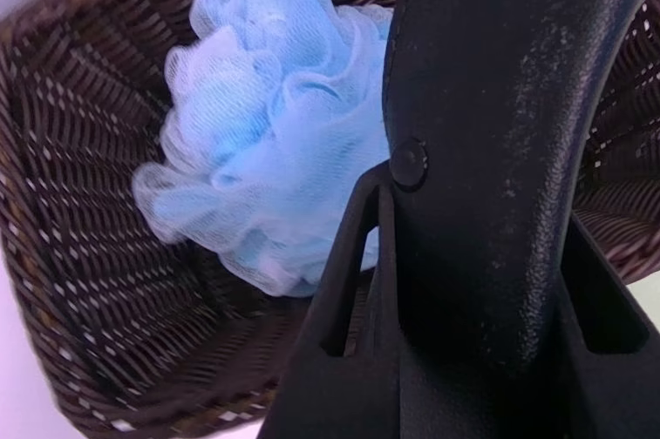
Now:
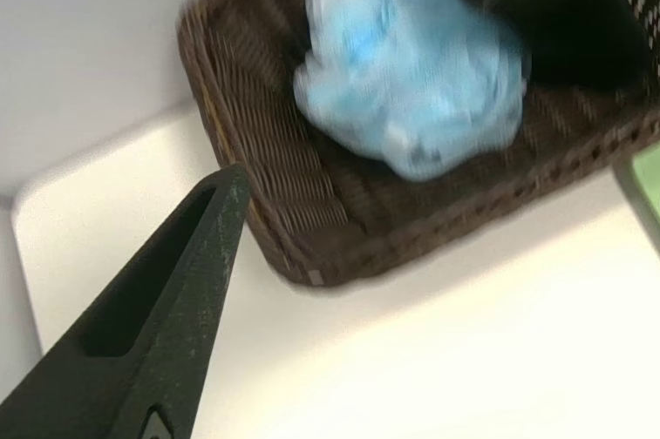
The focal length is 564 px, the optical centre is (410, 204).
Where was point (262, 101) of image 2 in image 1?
[104, 149]
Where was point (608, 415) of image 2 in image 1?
out of view
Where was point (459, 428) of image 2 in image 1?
out of view
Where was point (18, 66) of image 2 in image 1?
out of view
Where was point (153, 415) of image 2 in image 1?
on the gripper
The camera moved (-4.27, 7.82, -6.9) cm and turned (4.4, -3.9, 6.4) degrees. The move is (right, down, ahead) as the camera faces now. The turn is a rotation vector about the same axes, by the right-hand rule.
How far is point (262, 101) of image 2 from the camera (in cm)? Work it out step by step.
Same point in image 1: (104, 149)
Lens distortion: small
Corrected for the turn = (104, 149) rotated by (-4.4, 3.9, -6.4) degrees = (151, 225)
Disparity in y = 225 - 101 = 124 px
Pixels from centre = 225 - 204 = 21 px
Depth = (focal length × move down - pixels from centre × move ahead) / disparity = (564 × 7.82 - 21 × (-6.9)) / 124 = (4410.48 - (-144.9)) / 124 = 4555.38 / 124 = 36.7 cm
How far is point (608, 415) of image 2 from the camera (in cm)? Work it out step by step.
Same point in image 1: out of view, so can't triangulate
Depth ≈ 34.2 cm
